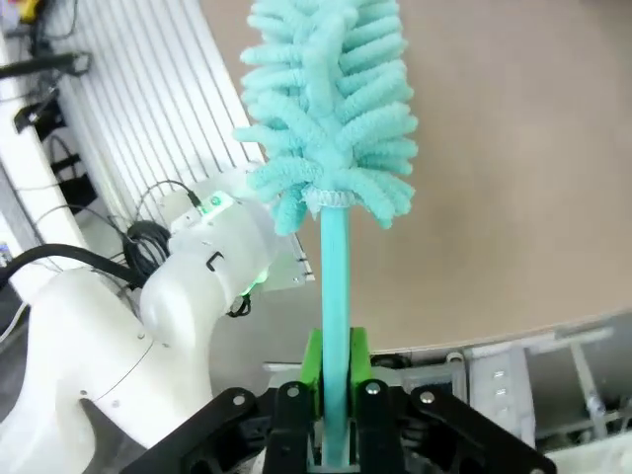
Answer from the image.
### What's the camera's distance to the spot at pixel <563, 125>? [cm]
Roughly 29.1 centimetres.

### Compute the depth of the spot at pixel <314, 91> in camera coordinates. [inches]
Looks like 4.2 inches.

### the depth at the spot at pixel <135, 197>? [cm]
Around 66.1 centimetres.

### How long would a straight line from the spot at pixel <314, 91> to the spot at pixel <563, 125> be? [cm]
32.6 centimetres or so.

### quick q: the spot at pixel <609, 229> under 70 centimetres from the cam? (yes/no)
Yes.

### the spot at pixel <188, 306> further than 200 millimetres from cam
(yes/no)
Yes.

